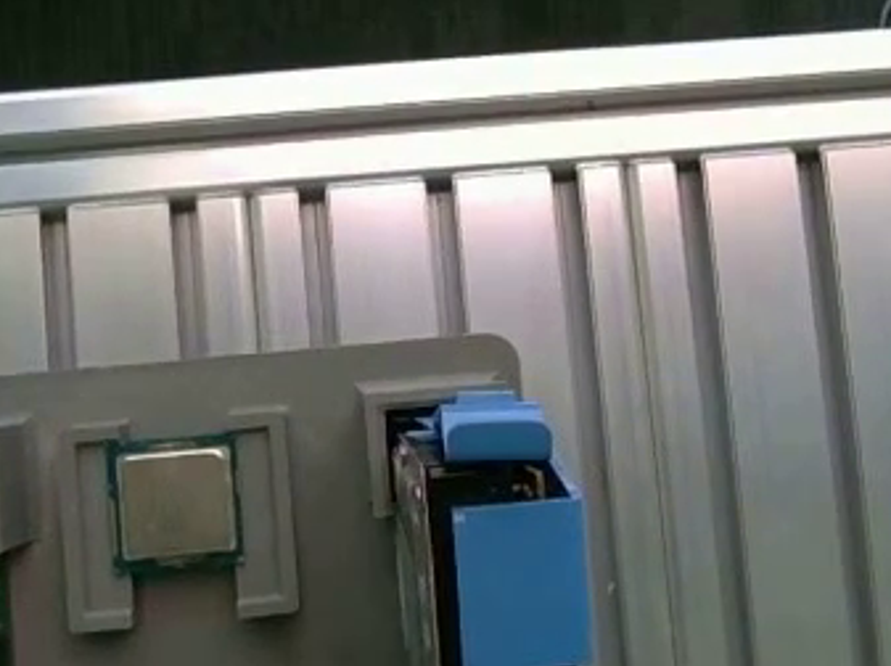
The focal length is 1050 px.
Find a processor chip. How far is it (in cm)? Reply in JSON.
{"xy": [178, 503], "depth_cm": 29.5}
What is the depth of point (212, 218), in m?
0.322
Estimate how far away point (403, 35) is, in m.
1.160
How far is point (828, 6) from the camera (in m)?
1.197
